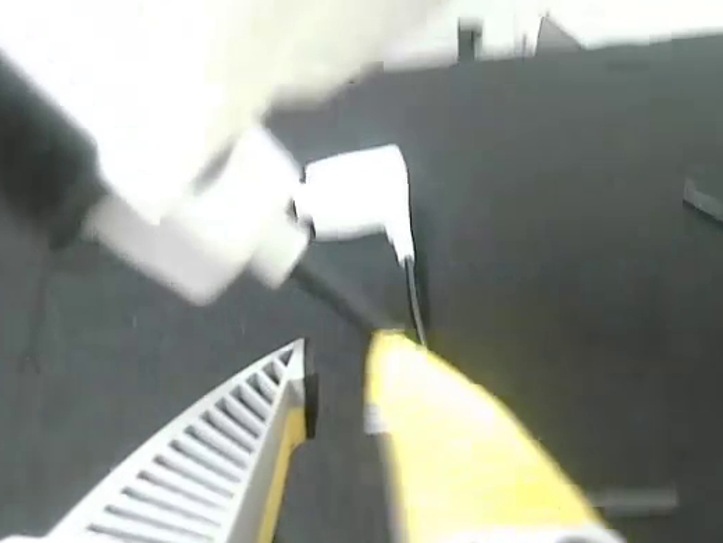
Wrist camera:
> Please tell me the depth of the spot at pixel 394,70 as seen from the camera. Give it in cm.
It's roughly 48.1cm from the lens.
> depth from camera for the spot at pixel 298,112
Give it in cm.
The camera is 43.8cm from the spot at pixel 298,112.
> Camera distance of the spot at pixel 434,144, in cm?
40.0cm.
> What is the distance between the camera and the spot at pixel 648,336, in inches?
10.9in from the camera.
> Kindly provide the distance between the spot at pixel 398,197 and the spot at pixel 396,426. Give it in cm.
Close to 22.8cm.
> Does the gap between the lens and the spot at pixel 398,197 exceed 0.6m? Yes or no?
no
